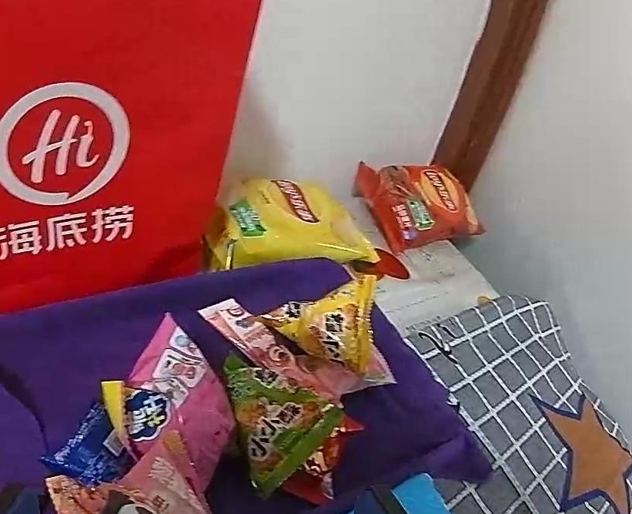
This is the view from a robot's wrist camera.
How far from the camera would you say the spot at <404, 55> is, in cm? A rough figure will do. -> 57 cm
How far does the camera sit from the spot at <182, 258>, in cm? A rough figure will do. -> 36 cm
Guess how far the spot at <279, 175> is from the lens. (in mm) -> 564 mm
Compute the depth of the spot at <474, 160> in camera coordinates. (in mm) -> 715 mm
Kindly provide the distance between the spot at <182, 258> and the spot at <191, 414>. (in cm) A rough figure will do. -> 16 cm
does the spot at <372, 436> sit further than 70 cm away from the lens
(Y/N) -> N
